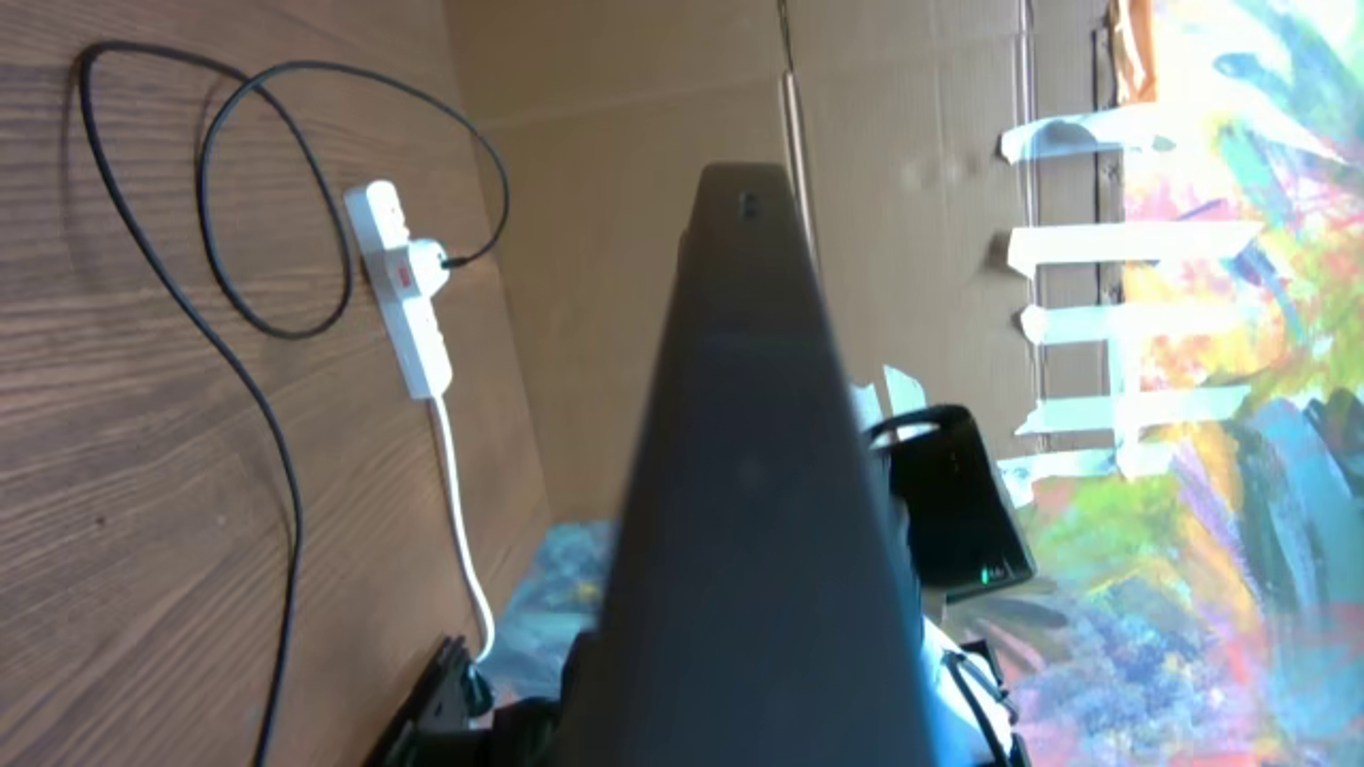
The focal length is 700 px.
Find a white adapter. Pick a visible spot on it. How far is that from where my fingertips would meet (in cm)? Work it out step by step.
Where the fingertips would meet: pixel (676, 630), depth: about 9.5 cm
White adapter: pixel (410, 275), depth: about 62.1 cm
Ahead = object depth - fingertip depth = 62.1 - 9.5 = 52.6 cm
Right of the fingertips: about -24.5 cm
Down from the fingertips: about -13.2 cm
Straight-line distance = sqrt(ahead^2 + right^2 + down^2) = sqrt(52.6^2 + (-24.5)^2 + (-13.2)^2) = 59.5 cm
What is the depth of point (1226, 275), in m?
0.970
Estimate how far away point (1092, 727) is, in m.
1.168
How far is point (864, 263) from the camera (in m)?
0.985
